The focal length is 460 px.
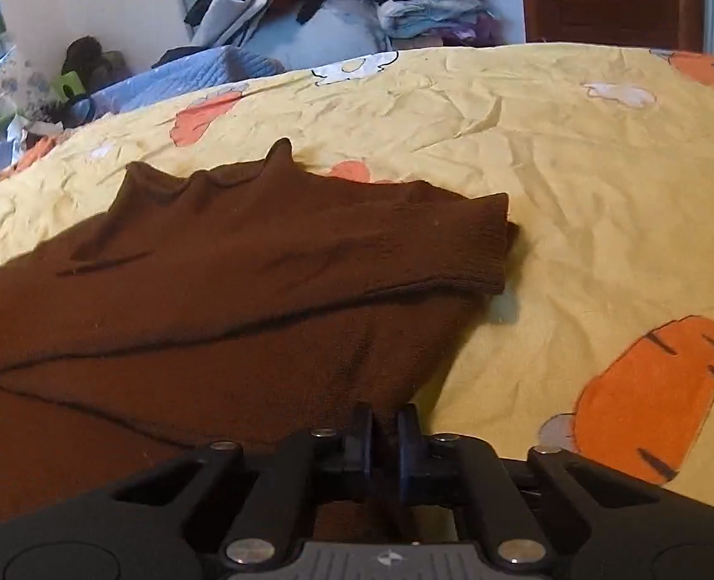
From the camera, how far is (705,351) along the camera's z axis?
13.6cm

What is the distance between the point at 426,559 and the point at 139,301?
230 mm

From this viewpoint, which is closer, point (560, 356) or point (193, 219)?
point (560, 356)

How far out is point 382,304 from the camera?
19.1cm

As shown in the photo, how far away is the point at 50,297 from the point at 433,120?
309 mm

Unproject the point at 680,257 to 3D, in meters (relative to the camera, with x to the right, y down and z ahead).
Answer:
(0.146, -0.016, 0.172)

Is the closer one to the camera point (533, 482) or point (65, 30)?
point (533, 482)

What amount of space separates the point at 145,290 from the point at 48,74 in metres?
2.89

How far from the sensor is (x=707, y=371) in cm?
13.0

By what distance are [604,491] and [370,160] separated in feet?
0.87

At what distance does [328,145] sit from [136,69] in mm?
2764

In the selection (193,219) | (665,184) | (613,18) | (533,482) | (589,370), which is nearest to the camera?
(533,482)

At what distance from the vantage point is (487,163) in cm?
26.4

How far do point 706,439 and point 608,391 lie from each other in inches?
1.58

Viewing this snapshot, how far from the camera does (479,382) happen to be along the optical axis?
0.16m

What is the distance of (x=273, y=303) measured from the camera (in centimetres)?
20.7

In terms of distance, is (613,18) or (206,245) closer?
(206,245)

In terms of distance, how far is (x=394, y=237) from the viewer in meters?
0.21

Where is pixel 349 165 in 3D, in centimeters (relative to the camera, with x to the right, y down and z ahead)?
(-0.6, -8.4, 30.4)

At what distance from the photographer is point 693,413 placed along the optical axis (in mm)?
121

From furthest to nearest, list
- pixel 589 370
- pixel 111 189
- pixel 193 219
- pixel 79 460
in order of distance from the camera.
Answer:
pixel 111 189
pixel 193 219
pixel 79 460
pixel 589 370

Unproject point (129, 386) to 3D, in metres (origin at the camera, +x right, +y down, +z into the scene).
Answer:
(-0.107, 0.044, 0.194)

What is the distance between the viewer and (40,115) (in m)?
0.83
